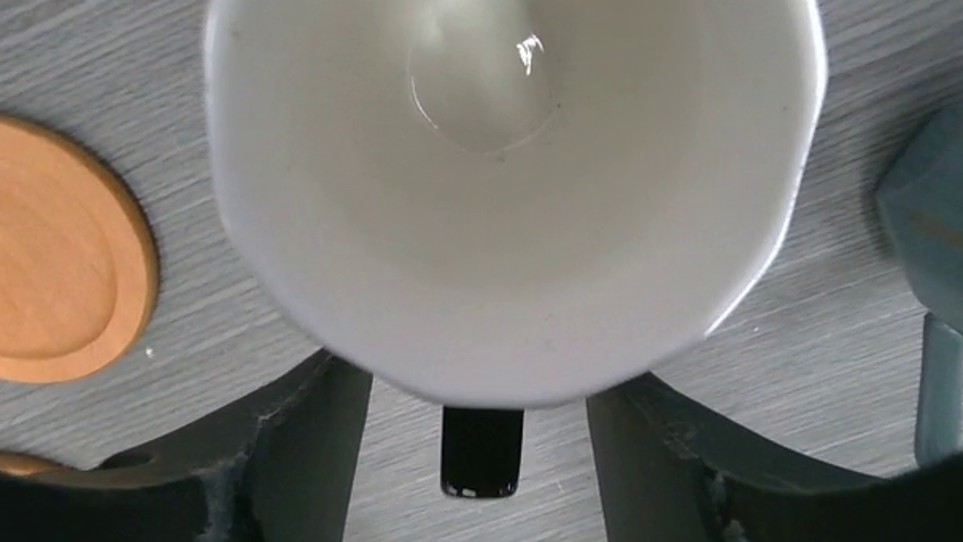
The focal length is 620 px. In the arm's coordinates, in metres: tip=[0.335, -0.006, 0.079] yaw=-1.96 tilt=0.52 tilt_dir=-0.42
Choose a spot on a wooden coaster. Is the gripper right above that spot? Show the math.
Wooden coaster: at (65, 256)
Where the gripper would land: (475, 354)
Gap right in the image ≈ -0.131 m
Gap up in the image ≈ 0.006 m
Image right, in the arm's axes = (cos(yaw), sin(yaw)) = (cos(-1.96), sin(-1.96)) = (-0.379, -0.925)
Image up, in the arm's axes = (-sin(yaw), cos(yaw)) = (0.925, -0.379)
Move = gap right × image right + gap up × image up = -0.131 × (-0.379, -0.925) + 0.006 × (0.925, -0.379) = (0.055, 0.119) m
Goal = tip + move = (0.335, -0.006) + (0.055, 0.119) = (0.390, 0.113) m
Distance to move = √(0.055² + 0.119²) = 0.131 m
Lined up (within 0.02 m)? 0.131 ≥ 0.02, so no
